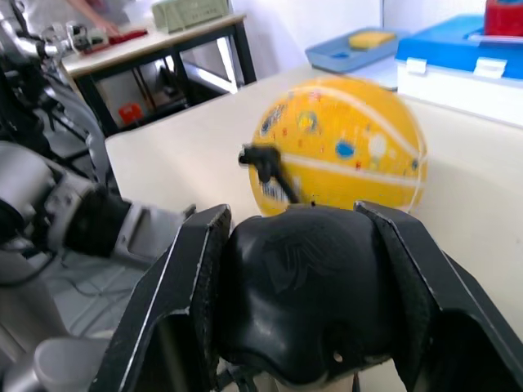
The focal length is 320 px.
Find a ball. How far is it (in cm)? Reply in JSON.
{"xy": [349, 142], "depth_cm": 24.6}
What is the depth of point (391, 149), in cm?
24.9
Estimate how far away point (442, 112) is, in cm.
52.7
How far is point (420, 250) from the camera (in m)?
0.07
